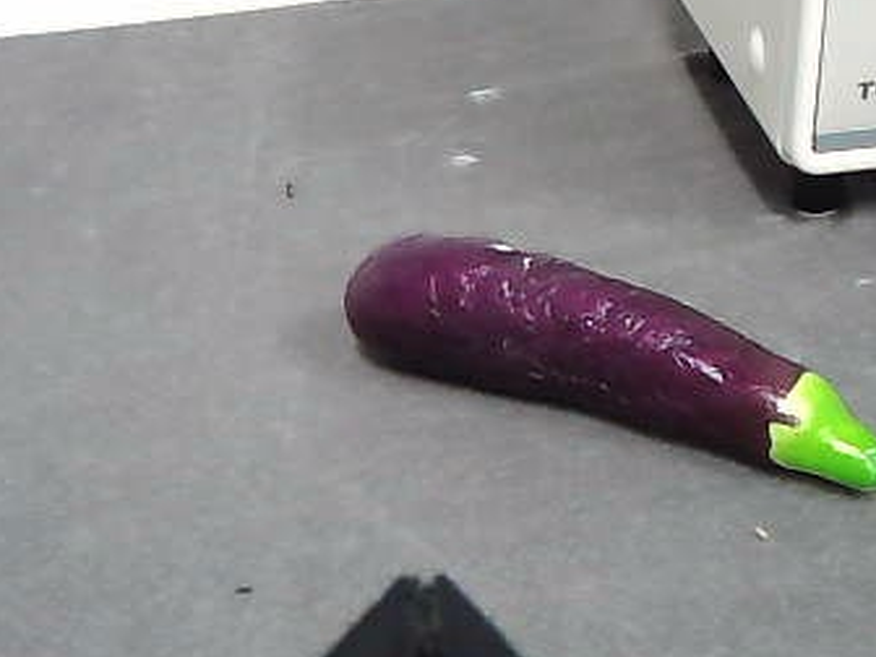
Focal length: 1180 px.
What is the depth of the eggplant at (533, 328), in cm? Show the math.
True size ≈ 15.7 cm
Edge pixels: (351, 280), (857, 415)
Apparent size = √((857 - 351)² + (415 - 280)²) = 524 px
Distance from the camera = focal length × true size / apparent size = 1180 × 15.7 / 524 = 35.4 cm
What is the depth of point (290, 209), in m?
0.494
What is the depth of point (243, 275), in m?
0.449
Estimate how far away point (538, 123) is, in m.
0.540
